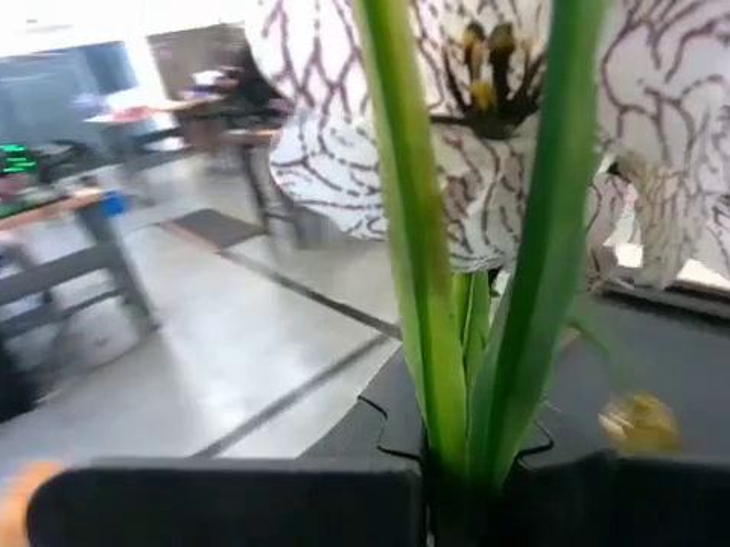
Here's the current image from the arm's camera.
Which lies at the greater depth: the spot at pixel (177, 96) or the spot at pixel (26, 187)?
the spot at pixel (177, 96)
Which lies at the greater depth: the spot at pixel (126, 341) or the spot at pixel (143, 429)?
the spot at pixel (126, 341)
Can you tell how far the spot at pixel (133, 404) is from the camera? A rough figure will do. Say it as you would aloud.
two hundred fifty-eight centimetres
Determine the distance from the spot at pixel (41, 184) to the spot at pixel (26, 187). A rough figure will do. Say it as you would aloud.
eight centimetres
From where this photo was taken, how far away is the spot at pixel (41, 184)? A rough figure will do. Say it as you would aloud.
two hundred ninety-four centimetres
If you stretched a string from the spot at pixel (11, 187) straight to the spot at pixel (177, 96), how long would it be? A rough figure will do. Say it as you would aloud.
two hundred twenty-eight centimetres
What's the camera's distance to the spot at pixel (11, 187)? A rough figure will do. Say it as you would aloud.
two hundred eighty-five centimetres
